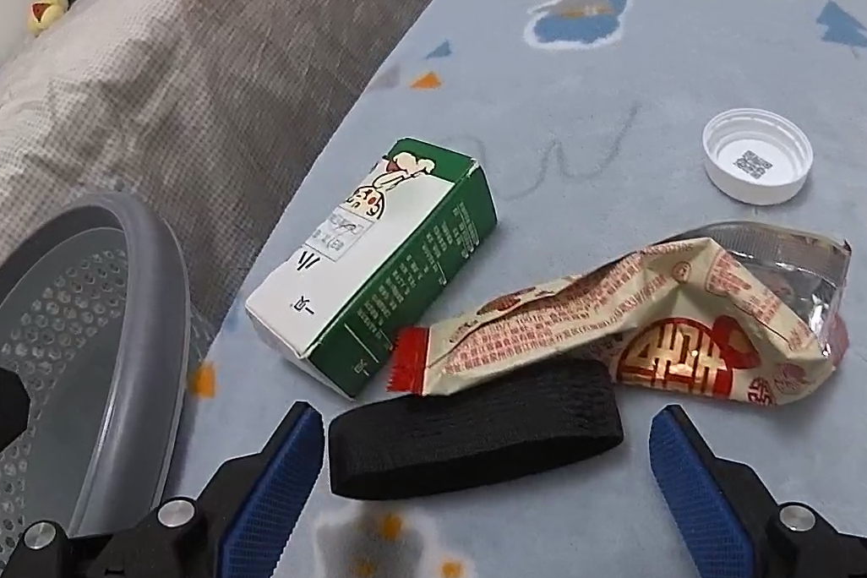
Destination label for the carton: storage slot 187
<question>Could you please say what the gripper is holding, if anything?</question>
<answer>The gripper is not holding anything.</answer>
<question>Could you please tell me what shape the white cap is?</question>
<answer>Round, like a shallow disc</answer>
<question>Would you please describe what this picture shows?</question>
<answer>A green-and-white carton, a crumpled wrapper, a black fabric band and a white cap lie on a pale blue patterned cloth, with a grey perforated basket at the left and open gripper jaws in front.</answer>
<question>Width across the green-and-white carton seen at (373, 264), please. In inches, please. Format: JSON</question>
<answer>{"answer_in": 1.7}</answer>
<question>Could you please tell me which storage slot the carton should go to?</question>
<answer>The carton should go to storage slot 187.</answer>
